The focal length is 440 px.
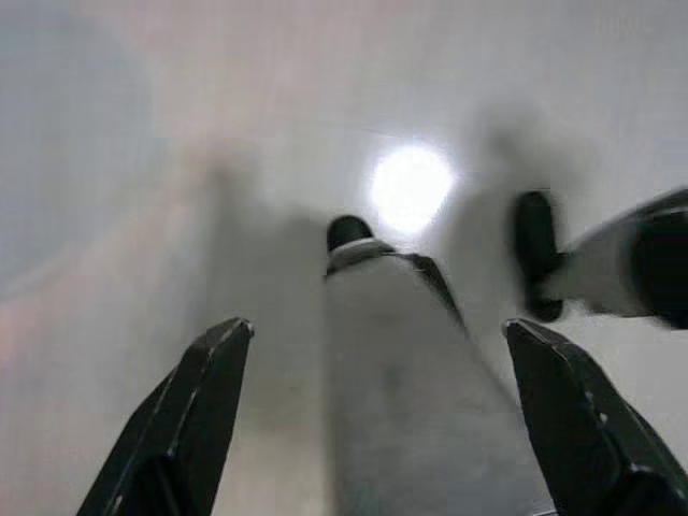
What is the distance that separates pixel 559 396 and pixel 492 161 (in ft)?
1.846

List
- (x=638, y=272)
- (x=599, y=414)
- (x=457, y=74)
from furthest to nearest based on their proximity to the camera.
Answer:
(x=457, y=74), (x=638, y=272), (x=599, y=414)

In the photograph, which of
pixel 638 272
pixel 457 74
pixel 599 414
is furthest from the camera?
pixel 457 74

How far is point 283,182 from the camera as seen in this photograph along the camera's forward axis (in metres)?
0.604

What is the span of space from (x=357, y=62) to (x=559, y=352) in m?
0.564

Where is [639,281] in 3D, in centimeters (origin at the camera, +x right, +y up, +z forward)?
(23.3, -1.9, 35.0)

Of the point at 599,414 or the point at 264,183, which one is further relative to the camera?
the point at 264,183

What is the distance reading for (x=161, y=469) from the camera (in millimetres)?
67

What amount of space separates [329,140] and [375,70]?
0.109 m

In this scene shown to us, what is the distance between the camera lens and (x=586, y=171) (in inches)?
23.90

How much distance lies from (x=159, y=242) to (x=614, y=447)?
639 millimetres

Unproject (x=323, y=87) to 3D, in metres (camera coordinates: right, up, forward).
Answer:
(-0.033, 0.226, 0.582)

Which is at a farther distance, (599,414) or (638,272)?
(638,272)

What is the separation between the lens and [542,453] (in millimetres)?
95

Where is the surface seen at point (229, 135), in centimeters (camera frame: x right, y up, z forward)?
(-16.0, 16.5, 59.6)

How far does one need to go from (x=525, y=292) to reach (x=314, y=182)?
0.347 metres

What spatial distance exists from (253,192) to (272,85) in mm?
145

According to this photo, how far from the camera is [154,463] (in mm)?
66

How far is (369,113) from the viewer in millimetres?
588

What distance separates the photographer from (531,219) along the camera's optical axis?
0.576m

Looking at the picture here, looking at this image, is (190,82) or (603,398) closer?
(603,398)

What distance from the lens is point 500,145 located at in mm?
600

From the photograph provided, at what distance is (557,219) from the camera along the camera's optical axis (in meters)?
0.624
